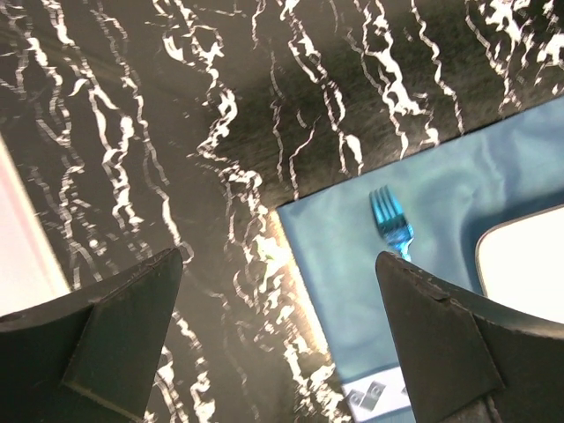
How far to go forward till I'm level with the fork in millimetres? Just the number.
Answer: 118
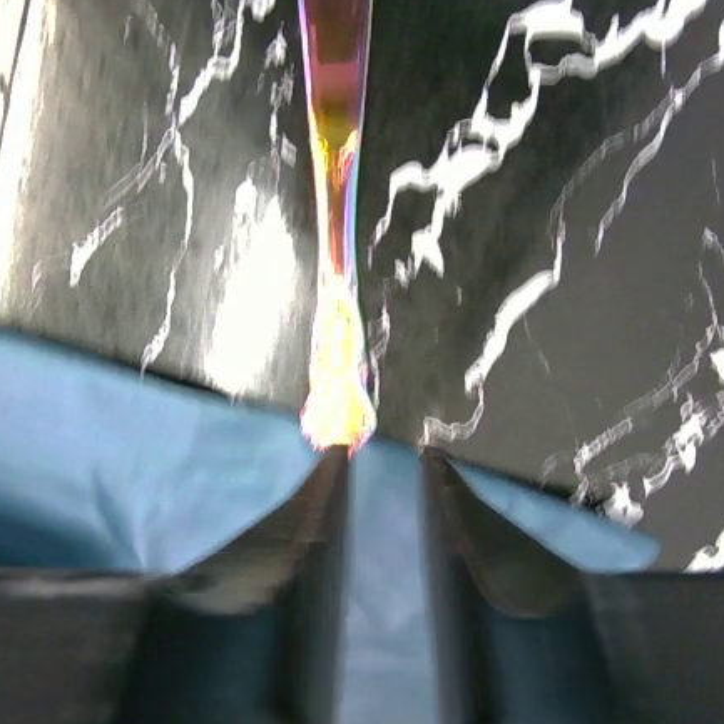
How far to go forward till I'm level with the iridescent utensil in millimetres? Just the number.
Answer: 58
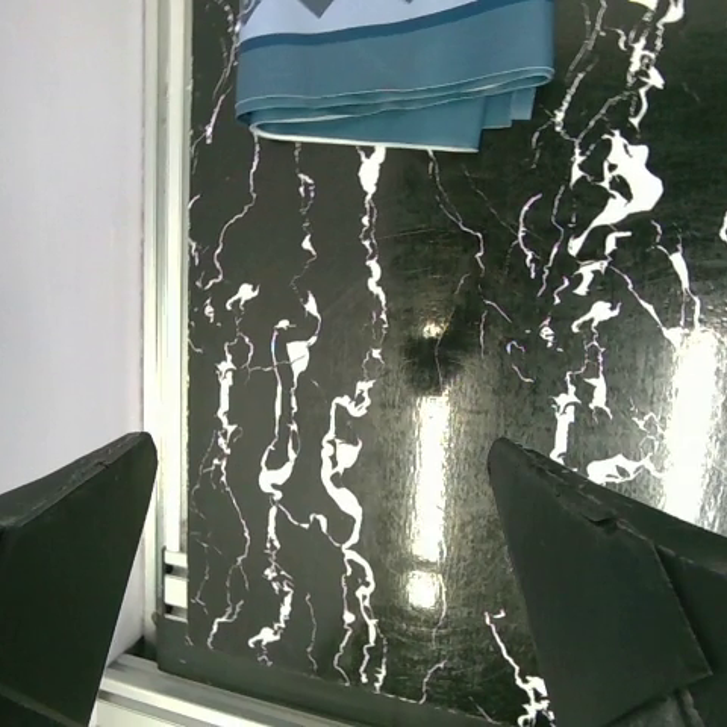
How far to go forward till I'm level with the cloth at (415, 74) in millimetres? Just the number.
Answer: 213
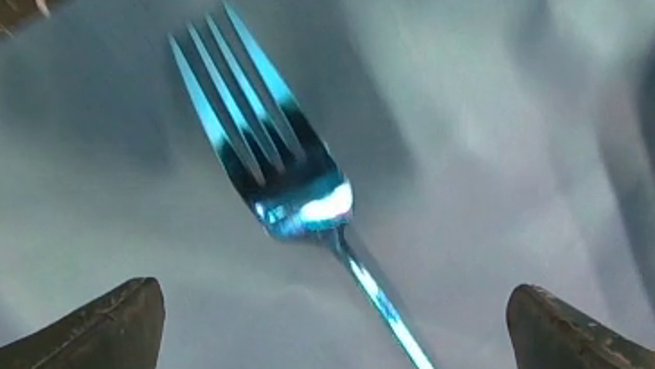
How far to go forward till I'm level with the fork in millimetres? Just the number.
Answer: 32
